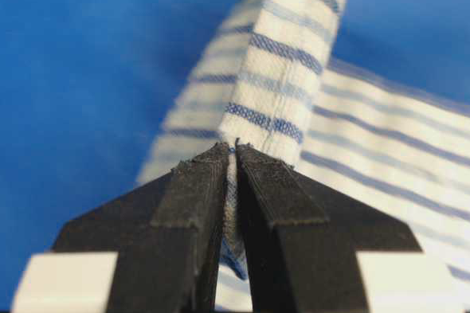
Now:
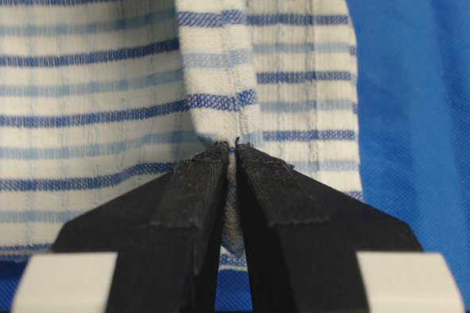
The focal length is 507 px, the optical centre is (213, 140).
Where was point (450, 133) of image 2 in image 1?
out of view
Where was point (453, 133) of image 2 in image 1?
out of view
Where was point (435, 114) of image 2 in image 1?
out of view
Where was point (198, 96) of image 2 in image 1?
moved
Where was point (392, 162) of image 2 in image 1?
out of view
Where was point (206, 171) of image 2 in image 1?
on the gripper
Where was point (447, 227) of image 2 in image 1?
out of view
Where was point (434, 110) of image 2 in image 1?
out of view
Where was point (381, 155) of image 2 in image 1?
out of view
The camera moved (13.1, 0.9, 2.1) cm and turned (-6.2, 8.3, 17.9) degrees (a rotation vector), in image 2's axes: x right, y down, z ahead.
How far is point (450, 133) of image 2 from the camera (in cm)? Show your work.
Match in image 1: out of view, so can't triangulate
Estimated depth ~ 21.2 cm
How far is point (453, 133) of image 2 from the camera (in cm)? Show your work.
Match in image 1: out of view, so can't triangulate
Estimated depth ~ 21.2 cm
